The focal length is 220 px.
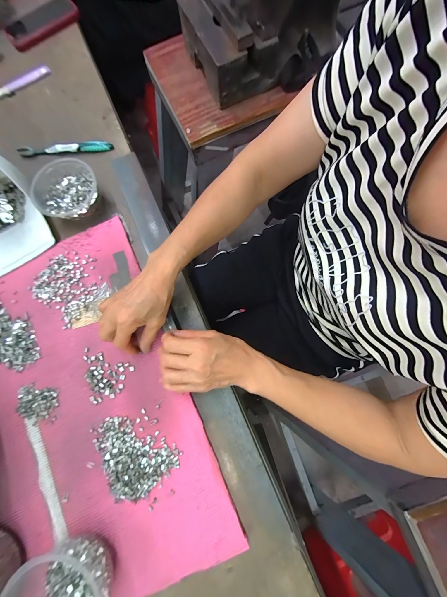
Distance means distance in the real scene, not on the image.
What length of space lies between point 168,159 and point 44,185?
21.83 inches

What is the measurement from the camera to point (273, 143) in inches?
11.05

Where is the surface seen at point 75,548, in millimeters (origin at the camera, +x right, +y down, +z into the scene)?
(-183, 309, 272)

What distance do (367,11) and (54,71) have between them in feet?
2.033

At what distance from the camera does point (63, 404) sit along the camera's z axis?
330 millimetres

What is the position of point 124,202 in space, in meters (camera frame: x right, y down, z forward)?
(-0.183, -0.176, 0.404)

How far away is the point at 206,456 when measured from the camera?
0.310m

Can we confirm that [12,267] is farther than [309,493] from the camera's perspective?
No

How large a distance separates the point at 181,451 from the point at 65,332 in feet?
0.836

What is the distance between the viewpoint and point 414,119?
16.5 cm

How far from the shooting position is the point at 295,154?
0.279 meters

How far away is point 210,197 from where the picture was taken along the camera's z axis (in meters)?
0.313

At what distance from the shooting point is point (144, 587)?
284mm

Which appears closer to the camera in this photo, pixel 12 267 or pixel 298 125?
pixel 298 125

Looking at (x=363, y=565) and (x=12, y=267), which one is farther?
(x=363, y=565)

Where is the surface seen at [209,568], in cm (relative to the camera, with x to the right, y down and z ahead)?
(-1.9, 34.5, 28.1)

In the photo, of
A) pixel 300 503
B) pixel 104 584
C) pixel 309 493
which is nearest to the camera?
pixel 104 584

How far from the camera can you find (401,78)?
0.165m

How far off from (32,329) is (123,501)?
289 millimetres

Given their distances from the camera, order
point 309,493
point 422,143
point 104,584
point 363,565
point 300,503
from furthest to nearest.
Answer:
1. point 300,503
2. point 309,493
3. point 363,565
4. point 104,584
5. point 422,143

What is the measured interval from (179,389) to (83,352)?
176mm

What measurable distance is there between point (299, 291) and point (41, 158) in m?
0.575

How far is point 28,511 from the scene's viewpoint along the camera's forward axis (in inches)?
11.98
